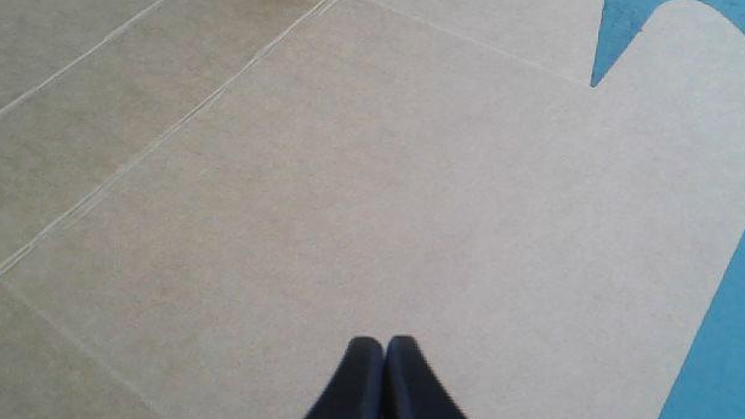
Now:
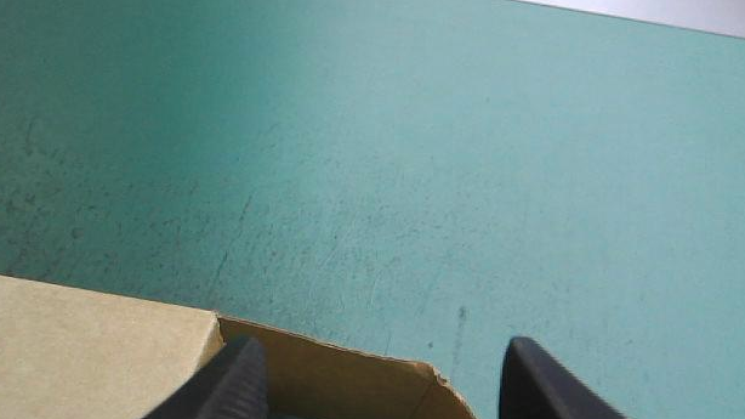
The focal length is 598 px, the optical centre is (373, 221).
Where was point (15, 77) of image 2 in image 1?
out of view
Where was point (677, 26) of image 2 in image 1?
out of view
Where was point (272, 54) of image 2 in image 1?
out of view
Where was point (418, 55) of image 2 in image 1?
out of view
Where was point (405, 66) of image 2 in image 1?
out of view
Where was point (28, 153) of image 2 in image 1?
out of view
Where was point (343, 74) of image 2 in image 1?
out of view
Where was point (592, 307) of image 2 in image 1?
out of view
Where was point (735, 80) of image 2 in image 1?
out of view
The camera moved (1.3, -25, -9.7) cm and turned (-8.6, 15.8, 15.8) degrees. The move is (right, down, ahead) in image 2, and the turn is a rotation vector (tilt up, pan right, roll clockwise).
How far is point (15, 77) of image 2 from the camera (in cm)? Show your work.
Same point in image 1: out of view, so can't triangulate
Depth ≈ 53.4 cm
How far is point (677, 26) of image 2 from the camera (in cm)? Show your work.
Same point in image 1: out of view, so can't triangulate
Depth ≈ 64.0 cm
